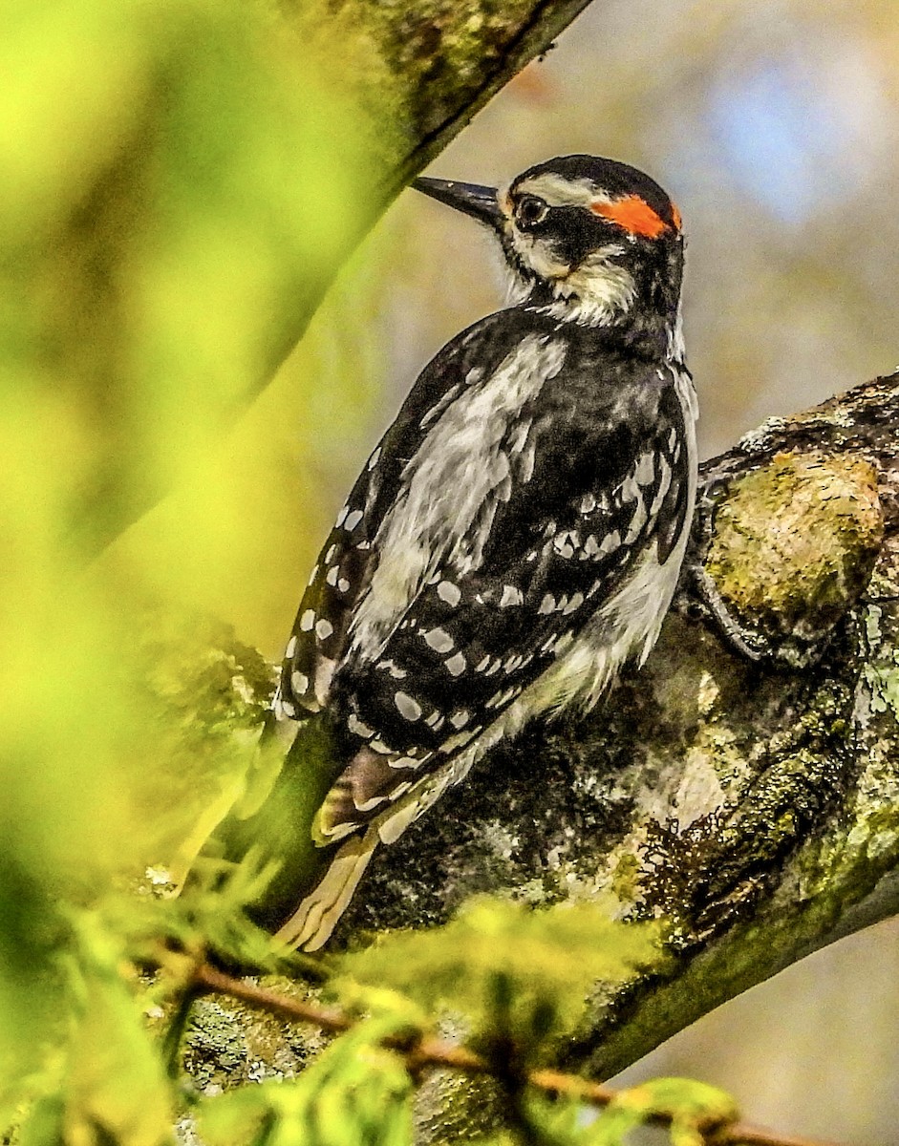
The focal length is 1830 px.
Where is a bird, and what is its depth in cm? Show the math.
Position in the image: (486, 539)
Edges: (280, 940), (658, 189)
Size in the image = sqrt((658 - 280)^2 + (940 - 189)^2) = 841 px
Actual size: about 19.5 cm
Distance from the camera = focal length * actual size / size in the image = 1830 * 19.5 / 841 = 42.4 cm
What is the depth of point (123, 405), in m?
0.232
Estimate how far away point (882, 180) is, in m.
0.557
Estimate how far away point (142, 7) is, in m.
0.230
